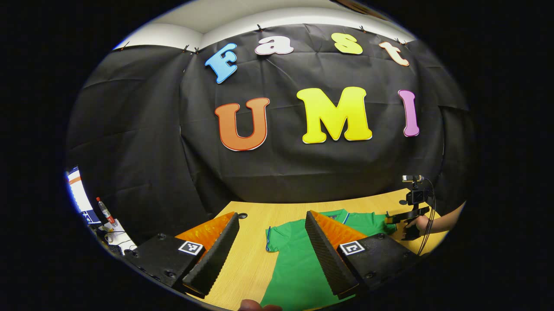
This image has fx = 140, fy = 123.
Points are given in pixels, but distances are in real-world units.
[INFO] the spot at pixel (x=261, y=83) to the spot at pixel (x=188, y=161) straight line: 67.5 centimetres
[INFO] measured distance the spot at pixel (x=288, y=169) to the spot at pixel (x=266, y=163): 12.0 centimetres
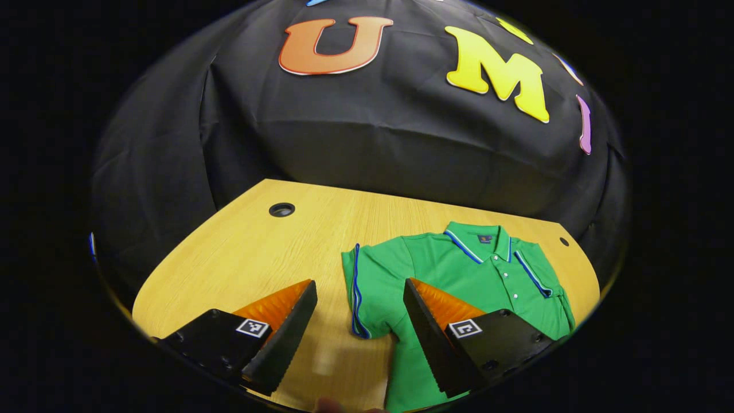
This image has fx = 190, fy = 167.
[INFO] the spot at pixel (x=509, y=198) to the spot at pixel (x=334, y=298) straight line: 54.4 centimetres
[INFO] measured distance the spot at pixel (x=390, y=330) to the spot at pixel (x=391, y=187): 37.2 centimetres
